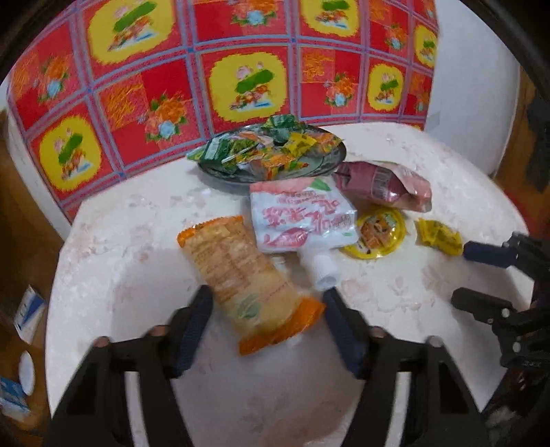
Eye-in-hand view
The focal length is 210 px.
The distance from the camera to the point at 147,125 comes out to 23.1 cm.
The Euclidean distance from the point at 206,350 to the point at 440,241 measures 19.3 cm.
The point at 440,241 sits 13.2 cm from the camera.
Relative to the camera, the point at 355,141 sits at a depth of 27.3 cm.
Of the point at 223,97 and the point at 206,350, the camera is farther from the point at 223,97.
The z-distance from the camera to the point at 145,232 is 17.3 cm.
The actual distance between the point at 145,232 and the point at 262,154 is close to 13.5 cm.
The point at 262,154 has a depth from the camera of 19.6 cm.
